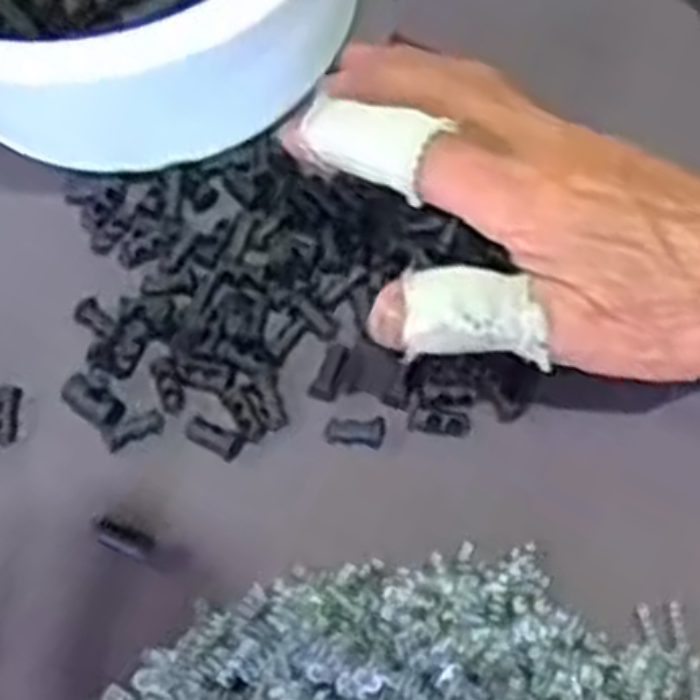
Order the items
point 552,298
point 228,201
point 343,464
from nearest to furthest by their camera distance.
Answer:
point 552,298 → point 343,464 → point 228,201

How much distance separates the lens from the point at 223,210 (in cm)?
39.7

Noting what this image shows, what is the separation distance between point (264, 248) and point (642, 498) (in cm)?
13.9

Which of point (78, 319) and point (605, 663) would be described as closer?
point (605, 663)

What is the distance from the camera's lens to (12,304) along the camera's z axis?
39.8 cm

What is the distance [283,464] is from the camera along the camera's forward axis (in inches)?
14.28

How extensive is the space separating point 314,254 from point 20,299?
0.09 m

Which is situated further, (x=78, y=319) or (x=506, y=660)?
(x=78, y=319)

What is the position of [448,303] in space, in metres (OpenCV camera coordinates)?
(0.026, -0.012, 0.324)

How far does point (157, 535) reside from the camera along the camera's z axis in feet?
1.18

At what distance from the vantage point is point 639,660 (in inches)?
12.71

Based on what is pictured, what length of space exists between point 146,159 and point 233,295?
0.186ft

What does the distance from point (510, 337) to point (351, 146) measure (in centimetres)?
6.9

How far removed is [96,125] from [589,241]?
173mm

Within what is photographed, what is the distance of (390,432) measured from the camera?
361mm

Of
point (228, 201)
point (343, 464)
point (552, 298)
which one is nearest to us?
point (552, 298)

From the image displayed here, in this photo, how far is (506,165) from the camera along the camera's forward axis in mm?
328

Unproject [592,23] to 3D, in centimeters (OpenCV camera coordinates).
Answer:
(8.4, -11.3, 42.0)

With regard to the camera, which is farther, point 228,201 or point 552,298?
point 228,201

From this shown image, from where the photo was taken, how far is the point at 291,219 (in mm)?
393

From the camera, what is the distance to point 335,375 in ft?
1.22

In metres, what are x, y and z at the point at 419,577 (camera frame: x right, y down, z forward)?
(0.019, 0.061, 0.335)

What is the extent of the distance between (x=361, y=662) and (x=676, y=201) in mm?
146
